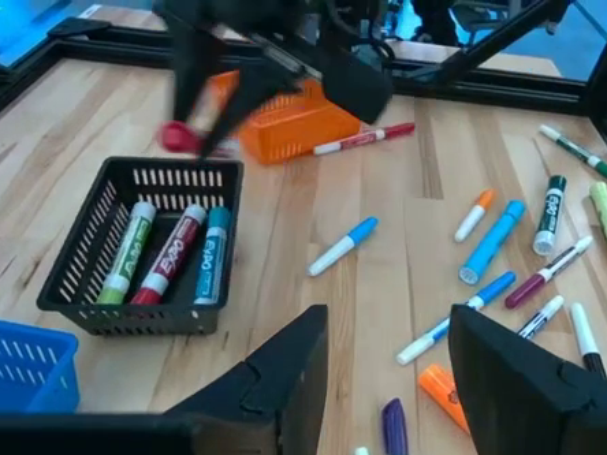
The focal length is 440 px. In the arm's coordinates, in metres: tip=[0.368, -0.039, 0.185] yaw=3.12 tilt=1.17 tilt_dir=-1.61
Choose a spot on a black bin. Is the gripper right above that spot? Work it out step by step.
Black bin: at (174, 183)
Going straight down, the gripper lands: below the picture
Gap right in the picture ≈ -0.157 m
Gap up in the picture ≈ 0.249 m
Picture right, in the arm's axes = (cos(yaw), sin(yaw)) = (cos(3.12), sin(3.12)) = (-1.000, 0.022)
Picture up, in the arm's axes = (-sin(yaw), cos(yaw)) = (-0.022, -1.000)
Move = gap right × picture right + gap up × picture up = -0.157 × (-1.000, 0.022) + 0.249 × (-0.022, -1.000) = (0.152, -0.252) m
Goal = tip + move = (0.368, -0.039) + (0.152, -0.252) = (0.520, -0.291) m
Distance to move = √(0.152² + (-0.252)²) = 0.294 m
Lined up (within 0.02 m)? 0.294 ≥ 0.02, so no
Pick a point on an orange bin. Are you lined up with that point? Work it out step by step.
Orange bin: at (298, 122)
Going straight down, the gripper lands: below the picture
Gap right in the picture ≈ -0.058 m
Gap up in the picture ≈ 0.342 m
Picture right, in the arm's axes = (cos(yaw), sin(yaw)) = (cos(3.12), sin(3.12)) = (-1.000, 0.022)
Picture up, in the arm's axes = (-sin(yaw), cos(yaw)) = (-0.022, -1.000)
Move = gap right × picture right + gap up × picture up = -0.058 × (-1.000, 0.022) + 0.342 × (-0.022, -1.000) = (0.050, -0.343) m
Goal = tip + move = (0.368, -0.039) + (0.050, -0.343) = (0.418, -0.382) m
Distance to move = √(0.050² + (-0.343)²) = 0.347 m
Lined up (within 0.02 m)? 0.347 ≥ 0.02, so no
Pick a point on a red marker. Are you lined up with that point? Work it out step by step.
Red marker: at (383, 134)
Going straight down, the gripper lands: below the picture
Gap right in the picture ≈ 0.032 m
Gap up in the picture ≈ 0.400 m
Picture right, in the arm's axes = (cos(yaw), sin(yaw)) = (cos(3.12), sin(3.12)) = (-1.000, 0.022)
Picture up, in the arm's axes = (-sin(yaw), cos(yaw)) = (-0.022, -1.000)
Move = gap right × picture right + gap up × picture up = 0.032 × (-1.000, 0.022) + 0.400 × (-0.022, -1.000) = (-0.041, -0.399) m
Goal = tip + move = (0.368, -0.039) + (-0.041, -0.399) = (0.327, -0.438) m
Distance to move = √((-0.041)² + (-0.399)²) = 0.401 m
Lined up (within 0.02 m)? 0.401 ≥ 0.02, so no
